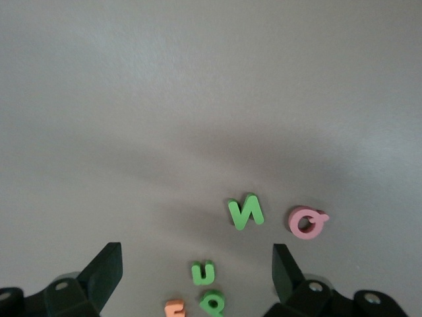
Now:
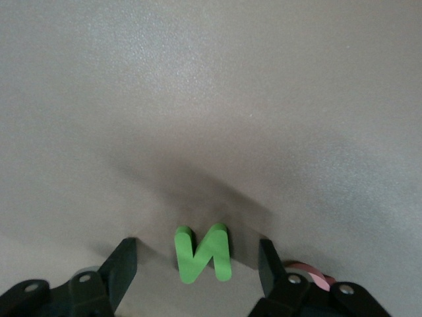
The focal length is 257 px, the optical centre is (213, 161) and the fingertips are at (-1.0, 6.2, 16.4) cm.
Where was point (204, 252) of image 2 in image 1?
[246, 210]
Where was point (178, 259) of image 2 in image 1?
[232, 216]
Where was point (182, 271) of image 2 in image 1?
[236, 223]
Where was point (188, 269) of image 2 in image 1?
[239, 221]
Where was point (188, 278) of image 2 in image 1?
[240, 226]
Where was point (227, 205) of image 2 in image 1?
[252, 182]
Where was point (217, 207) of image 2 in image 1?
[248, 183]
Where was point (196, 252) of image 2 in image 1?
[241, 211]
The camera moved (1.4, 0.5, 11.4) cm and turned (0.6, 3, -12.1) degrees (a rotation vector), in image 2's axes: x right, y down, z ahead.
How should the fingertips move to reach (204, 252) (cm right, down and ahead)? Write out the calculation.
In image 1: (246, 210)
Lens distortion: small
With the camera's turn undone = (246, 210) rotated by (-0.6, -3, 12.1) degrees = (221, 217)
Disparity in y = 217 − 252 = -35 px
Pixels from centre = 217 − 161 = 56 px
Depth = (focal length × move down − pixels from centre × move ahead) ÷ disparity = (257 × 0.5 − 56 × 11.4) ÷ (-35) = (128.5 − 638.4) ÷ (-35) = -509.9 ÷ (-35) = 14.6 cm
Right of the camera = (x − centre x) × depth ÷ focal length = (204 − 213) × 14.6 ÷ 257 = -0.5 cm
Down from the camera = (y − centre y) × depth ÷ focal length = (252 − 161) × 14.6 ÷ 257 = 5.2 cm
From the fingertips = (right, down, depth) − fingertips = (-0.5, 5.2, 14.6) − (-1.0, 6.2, 16.4) = (0.5, -1.0, -1.8) cm
Between the fingers? maybe
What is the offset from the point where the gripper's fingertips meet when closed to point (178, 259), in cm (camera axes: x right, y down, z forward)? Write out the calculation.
In image 1: (232, 216)
Lens distortion: small
With the camera's turn undone = (232, 216) rotated by (-0.6, -3, 12.1) degrees = (206, 220)
Disparity in y = 220 − 259 = -39 px
Pixels from centre = 220 − 161 = 59 px
Depth = (focal length × move down − pixels from centre × move ahead) ÷ disparity = (257 × 0.5 − 59 × 11.4) ÷ (-39) = (128.5 − 672.6) ÷ (-39) = -544.1 ÷ (-39) = 14.0 cm
Right of the camera = (x − centre x) × depth ÷ focal length = (178 − 213) × 14.0 ÷ 257 = -1.9 cm
Down from the camera = (y − centre y) × depth ÷ focal length = (259 − 161) × 14.0 ÷ 257 = 5.3 cm
From the fingertips = (right, down, depth) − fingertips = (-1.9, 5.3, 14.0) − (-1.0, 6.2, 16.4) = (-0.9, -0.9, -2.4) cm
Between the fingers? maybe
